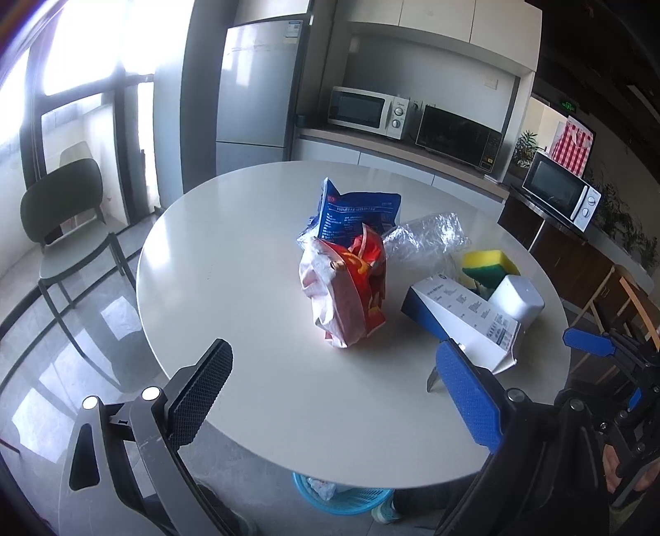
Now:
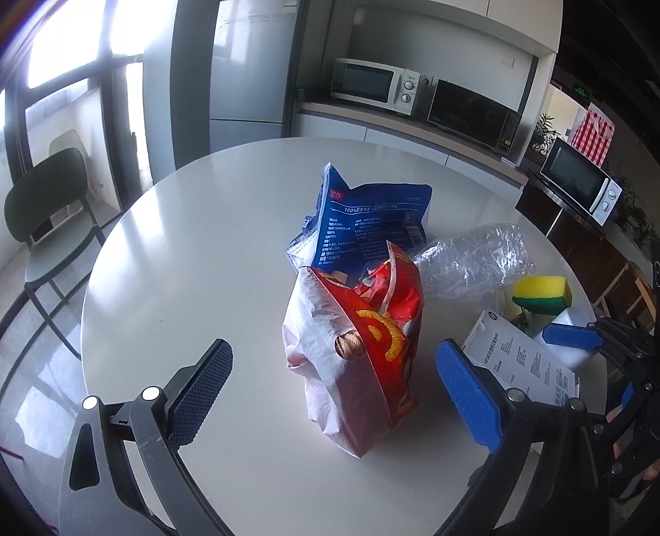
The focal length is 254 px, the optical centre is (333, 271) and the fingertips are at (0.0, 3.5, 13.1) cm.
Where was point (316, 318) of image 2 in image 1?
[320, 254]
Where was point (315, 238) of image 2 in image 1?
[317, 228]
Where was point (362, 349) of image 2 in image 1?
[344, 267]
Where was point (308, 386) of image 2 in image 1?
[310, 301]
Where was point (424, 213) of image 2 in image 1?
[396, 215]
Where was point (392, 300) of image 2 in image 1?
[364, 251]
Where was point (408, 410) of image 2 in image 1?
[377, 319]
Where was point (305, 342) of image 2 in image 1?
[314, 263]
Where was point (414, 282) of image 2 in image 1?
[377, 244]
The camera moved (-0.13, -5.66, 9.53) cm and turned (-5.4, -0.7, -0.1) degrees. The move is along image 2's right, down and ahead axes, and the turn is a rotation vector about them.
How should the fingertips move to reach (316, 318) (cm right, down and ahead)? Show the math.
In image 1: (320, 254)
Lens distortion: small
Without the rotation = (320, 254) rotated by (5.4, 0.7, 0.1) degrees = (323, 230)
Disparity in y = 230 - 318 = -88 px
Pixels from centre = 230 - 271 = -41 px
Depth = (focal length · move down - pixels from centre · move ahead) / disparity = (254 · (-5.66) - (-41) · 9.53) / (-88) = (-1437.64 - (-390.73)) / (-88) = -1046.91 / (-88) = 11.9 cm
Right of the camera = (x - centre x) · depth / focal length = (316 - 333) · 11.9 / 254 = -0.8 cm
Down from the camera = (y - centre y) · depth / focal length = (318 - 271) · 11.9 / 254 = 2.2 cm
Offset = (right, down, depth) - fingertips = (-0.8, 2.2, 11.9) - (0.0, 3.5, 13.1) = (-0.8, -1.3, -1.2) cm
Between the fingers? maybe
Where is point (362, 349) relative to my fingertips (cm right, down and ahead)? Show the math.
In image 1: (344, 267)
Lens distortion: small
Without the rotation = (344, 267) rotated by (5.4, 0.7, 0.1) degrees = (347, 243)
Disparity in y = 243 - 349 = -106 px
Pixels from centre = 243 - 271 = -28 px
Depth = (focal length · move down - pixels from centre · move ahead) / disparity = (254 · (-5.66) - (-28) · 9.53) / (-106) = (-1437.64 - (-266.84)) / (-106) = -1170.8 / (-106) = 11.0 cm
Right of the camera = (x - centre x) · depth / focal length = (362 - 333) · 11.0 / 254 = 1.3 cm
Down from the camera = (y - centre y) · depth / focal length = (349 - 271) · 11.0 / 254 = 3.4 cm
Offset = (right, down, depth) - fingertips = (1.3, 3.4, 11.0) - (0.0, 3.5, 13.1) = (1.3, -0.1, -2.1) cm
Between the fingers? yes
